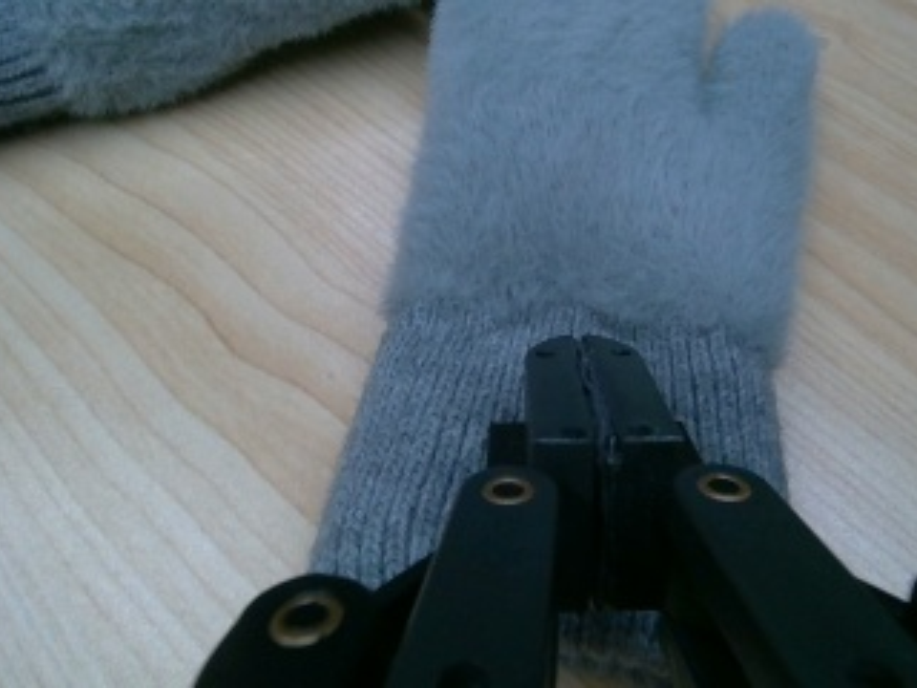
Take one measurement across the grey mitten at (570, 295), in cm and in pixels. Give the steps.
Physical size ~ 8.8 cm
Edge pixels: (392, 280), (786, 314)
Size in the image = sqrt((786 - 392)**2 + (314 - 280)**2) = 395 px
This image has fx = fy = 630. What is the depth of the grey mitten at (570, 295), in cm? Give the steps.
Depth = focal length * physical size / size in the image = 630 * 8.8 / 395 = 14.0 cm
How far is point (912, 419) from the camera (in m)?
0.139
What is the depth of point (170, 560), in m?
0.124
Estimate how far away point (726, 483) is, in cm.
7.1
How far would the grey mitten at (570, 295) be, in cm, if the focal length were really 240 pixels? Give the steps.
Depth = focal length * physical size / size in the image = 240 * 8.8 / 395 = 5.3 cm
